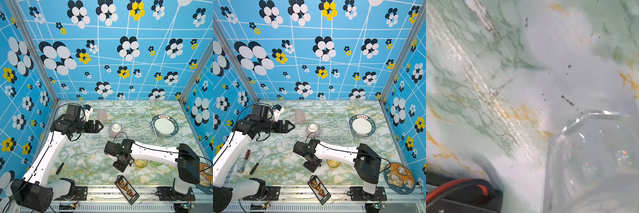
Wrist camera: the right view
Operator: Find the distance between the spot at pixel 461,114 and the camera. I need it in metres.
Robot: 0.148 m
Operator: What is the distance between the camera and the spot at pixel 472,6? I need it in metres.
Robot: 0.126 m
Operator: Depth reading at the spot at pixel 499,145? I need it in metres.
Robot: 0.155 m
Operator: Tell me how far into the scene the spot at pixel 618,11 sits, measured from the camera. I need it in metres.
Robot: 0.124 m
